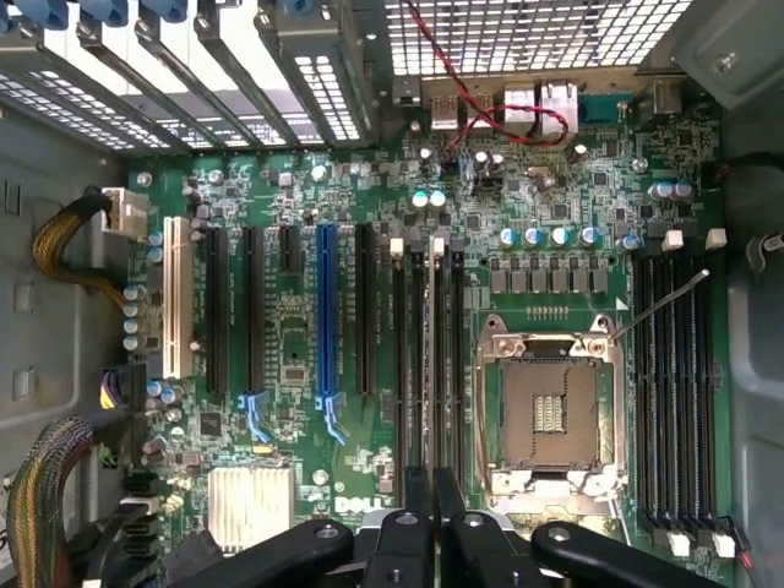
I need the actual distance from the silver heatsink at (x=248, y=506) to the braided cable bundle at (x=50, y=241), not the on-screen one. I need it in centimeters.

16.0 cm

